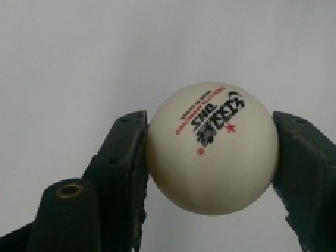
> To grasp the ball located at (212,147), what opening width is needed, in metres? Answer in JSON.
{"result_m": 0.034}
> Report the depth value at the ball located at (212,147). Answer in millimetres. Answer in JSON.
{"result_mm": 75}
